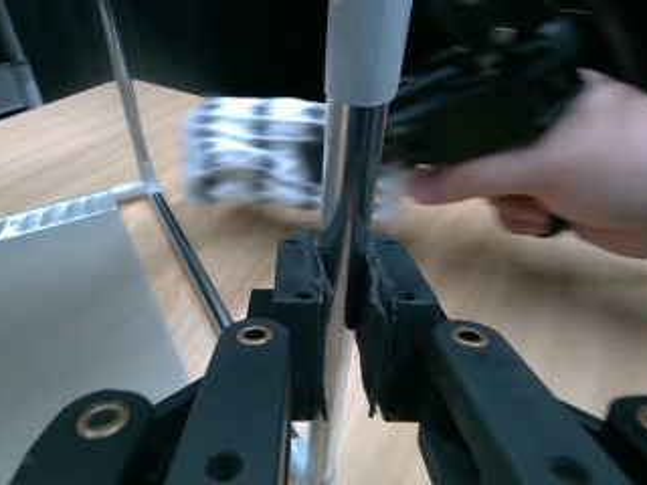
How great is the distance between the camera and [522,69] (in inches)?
7.08

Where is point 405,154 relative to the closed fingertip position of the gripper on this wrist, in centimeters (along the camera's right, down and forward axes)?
(3.7, -5.0, 9.9)

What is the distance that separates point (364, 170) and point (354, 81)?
0.02m

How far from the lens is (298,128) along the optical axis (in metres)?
0.25

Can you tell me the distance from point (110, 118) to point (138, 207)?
188mm

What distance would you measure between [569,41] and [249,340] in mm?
183

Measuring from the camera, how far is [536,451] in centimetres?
5.0

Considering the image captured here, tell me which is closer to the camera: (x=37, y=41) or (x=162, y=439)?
(x=162, y=439)

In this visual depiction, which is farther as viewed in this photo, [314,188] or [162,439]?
[314,188]

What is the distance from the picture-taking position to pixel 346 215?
88mm

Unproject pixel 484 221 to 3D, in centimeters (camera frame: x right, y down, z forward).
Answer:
(11.9, -1.6, 33.4)

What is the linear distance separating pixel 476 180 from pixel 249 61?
1.10 m

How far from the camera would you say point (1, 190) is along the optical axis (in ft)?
1.12

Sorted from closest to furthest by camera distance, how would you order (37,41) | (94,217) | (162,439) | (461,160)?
1. (162,439)
2. (461,160)
3. (94,217)
4. (37,41)

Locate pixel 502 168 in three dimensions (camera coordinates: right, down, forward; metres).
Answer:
(0.081, -0.034, 0.206)

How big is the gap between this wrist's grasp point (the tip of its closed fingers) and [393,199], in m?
0.14

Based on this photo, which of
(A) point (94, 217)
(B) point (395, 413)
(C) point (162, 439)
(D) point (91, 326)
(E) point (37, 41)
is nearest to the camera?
(C) point (162, 439)

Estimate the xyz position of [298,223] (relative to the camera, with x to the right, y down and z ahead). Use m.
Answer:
(-0.019, -0.014, 0.323)

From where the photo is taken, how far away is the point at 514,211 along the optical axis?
0.24 m

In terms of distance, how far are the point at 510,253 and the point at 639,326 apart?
0.08 metres

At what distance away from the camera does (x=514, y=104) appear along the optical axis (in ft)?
0.61

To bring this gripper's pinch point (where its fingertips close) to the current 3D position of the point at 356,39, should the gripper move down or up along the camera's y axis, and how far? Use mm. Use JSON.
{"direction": "up", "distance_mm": 40}

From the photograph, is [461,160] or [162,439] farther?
[461,160]

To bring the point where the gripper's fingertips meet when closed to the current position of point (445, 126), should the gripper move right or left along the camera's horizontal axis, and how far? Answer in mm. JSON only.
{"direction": "right", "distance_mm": 52}

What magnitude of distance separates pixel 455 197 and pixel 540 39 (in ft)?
0.25

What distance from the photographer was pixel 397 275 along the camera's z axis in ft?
0.28

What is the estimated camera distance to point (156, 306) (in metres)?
0.25
